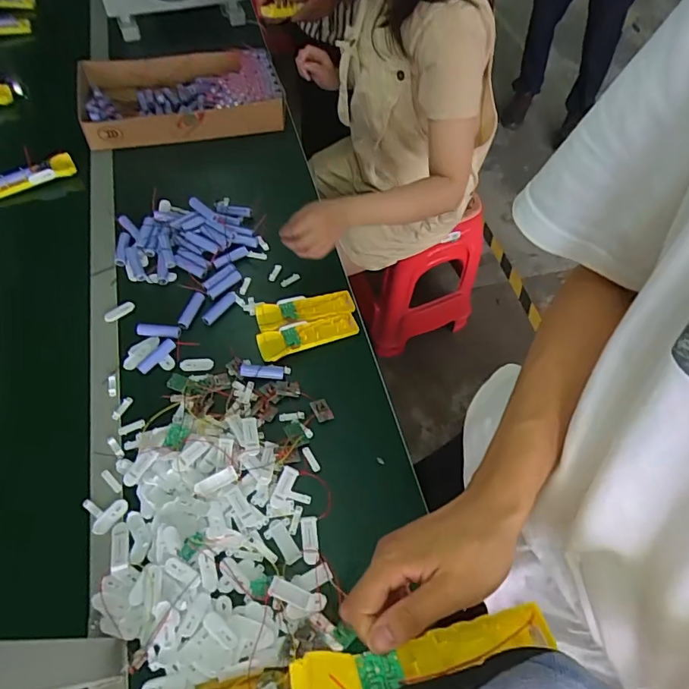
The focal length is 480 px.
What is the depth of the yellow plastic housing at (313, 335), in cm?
77.3
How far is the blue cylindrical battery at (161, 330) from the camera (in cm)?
76.5
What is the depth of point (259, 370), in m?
0.729
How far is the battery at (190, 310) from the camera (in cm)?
79.3
